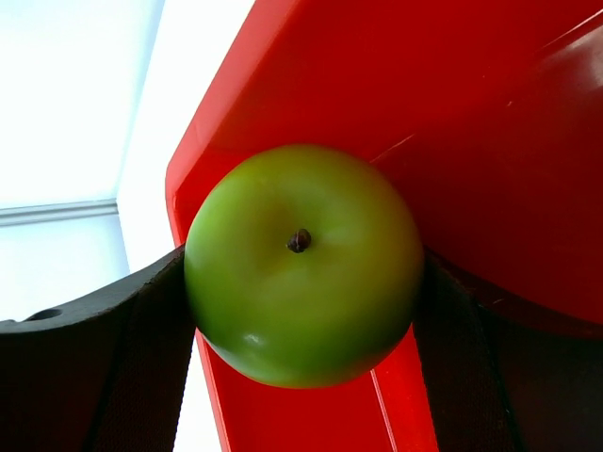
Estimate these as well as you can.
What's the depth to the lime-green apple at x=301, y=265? 9.1 centimetres
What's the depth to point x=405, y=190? 13.7 centimetres
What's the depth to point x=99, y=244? 82.9 centimetres
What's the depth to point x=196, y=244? 9.9 centimetres
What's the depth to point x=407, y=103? 12.0 centimetres
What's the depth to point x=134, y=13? 36.8 centimetres
